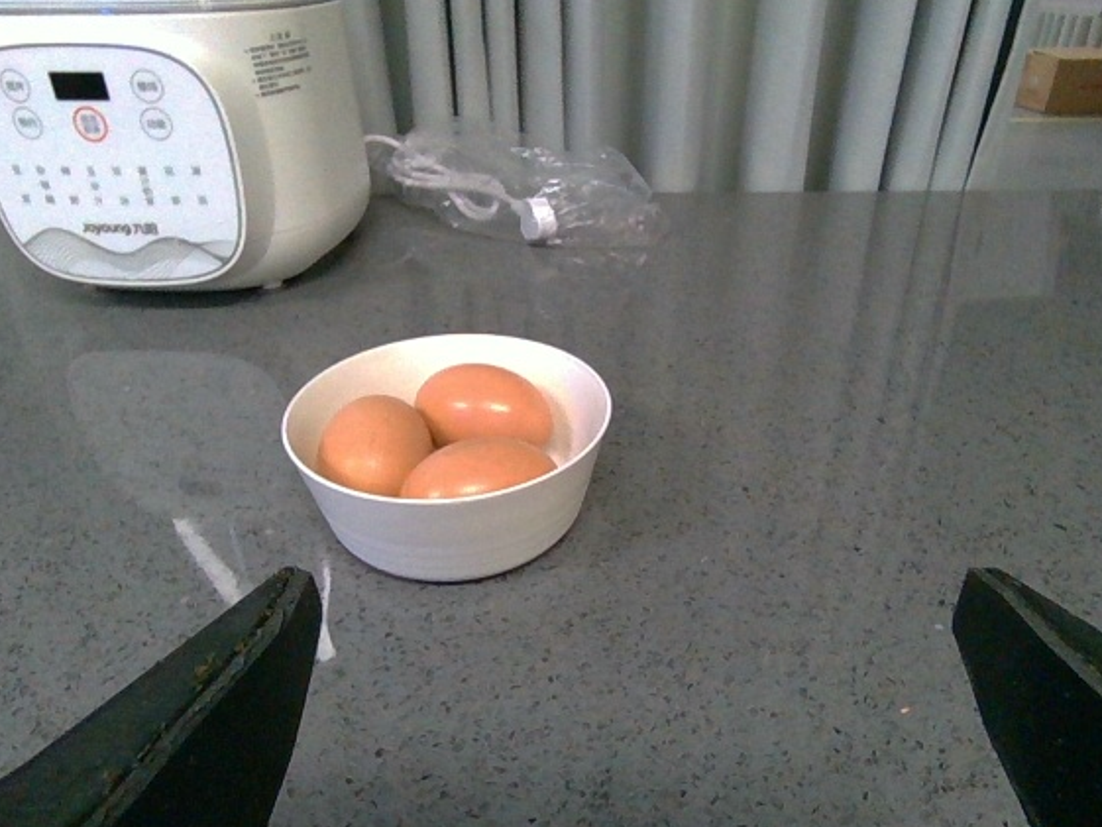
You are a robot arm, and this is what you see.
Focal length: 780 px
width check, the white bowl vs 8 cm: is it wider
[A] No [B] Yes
B
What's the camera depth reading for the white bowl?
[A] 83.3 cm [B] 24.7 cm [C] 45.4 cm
B
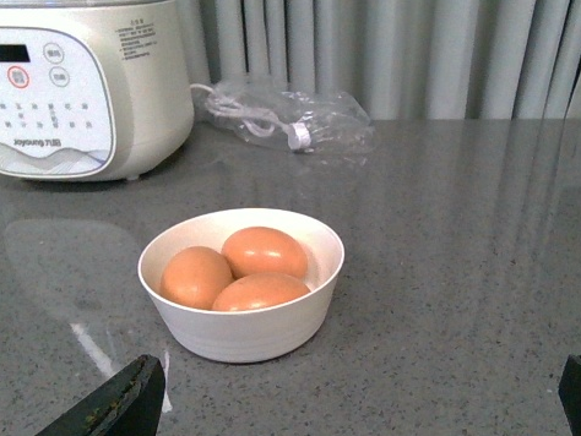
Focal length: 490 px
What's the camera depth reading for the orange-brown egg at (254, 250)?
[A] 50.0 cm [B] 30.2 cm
B
